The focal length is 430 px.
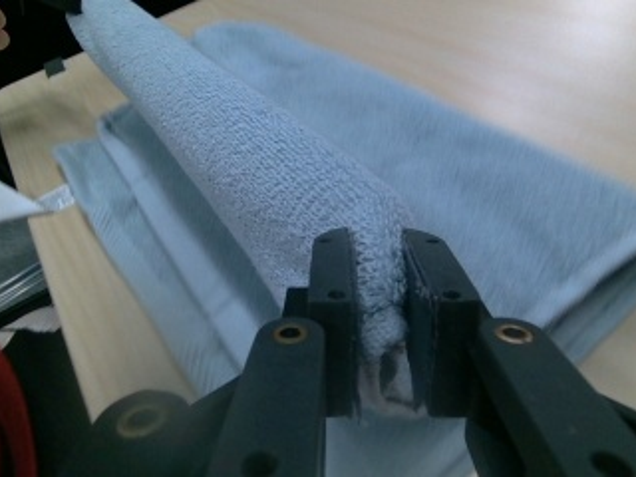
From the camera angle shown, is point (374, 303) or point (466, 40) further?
point (466, 40)

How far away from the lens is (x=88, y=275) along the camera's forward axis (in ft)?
0.840

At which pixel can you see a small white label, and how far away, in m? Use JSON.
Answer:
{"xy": [14, 201], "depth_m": 0.311}

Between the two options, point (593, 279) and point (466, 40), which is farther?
point (466, 40)

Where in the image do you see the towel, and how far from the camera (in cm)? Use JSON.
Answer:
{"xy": [245, 158], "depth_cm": 15.9}

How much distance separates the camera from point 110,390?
0.199 m

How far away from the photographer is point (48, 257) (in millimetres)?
276

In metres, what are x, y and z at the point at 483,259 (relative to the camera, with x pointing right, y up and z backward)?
(0.072, -0.009, -0.184)

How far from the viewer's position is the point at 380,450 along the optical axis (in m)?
0.140

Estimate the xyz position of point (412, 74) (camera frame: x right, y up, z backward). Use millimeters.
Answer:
(71, 124, -322)

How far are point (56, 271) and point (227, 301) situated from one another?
0.410 ft

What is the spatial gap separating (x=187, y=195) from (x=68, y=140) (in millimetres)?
180

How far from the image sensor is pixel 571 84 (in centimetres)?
27.1

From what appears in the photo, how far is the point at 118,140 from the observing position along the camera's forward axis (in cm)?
34.2

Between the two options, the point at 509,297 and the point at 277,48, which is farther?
the point at 277,48

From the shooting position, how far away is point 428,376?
75 mm

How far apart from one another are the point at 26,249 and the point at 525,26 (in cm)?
153.1

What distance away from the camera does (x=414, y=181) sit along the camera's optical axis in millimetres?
230

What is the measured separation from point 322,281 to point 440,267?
0.023 metres
